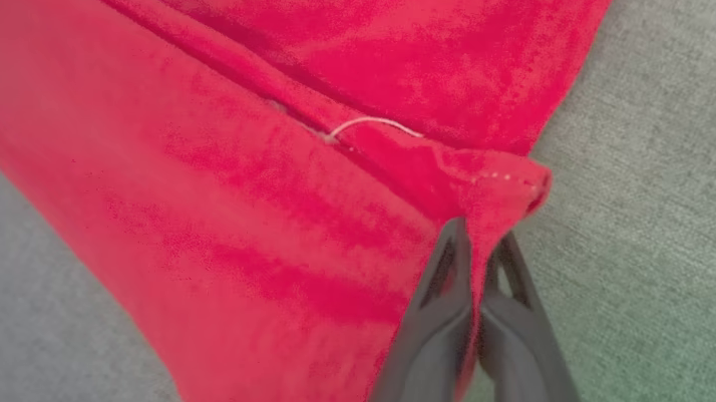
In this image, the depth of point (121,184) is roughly 6.4 in.
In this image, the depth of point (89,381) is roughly 6.9 in.
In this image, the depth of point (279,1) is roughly 6.1 in.
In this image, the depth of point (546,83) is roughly 4.9 in.
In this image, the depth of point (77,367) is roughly 7.0 in.
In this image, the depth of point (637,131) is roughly 4.8 in.
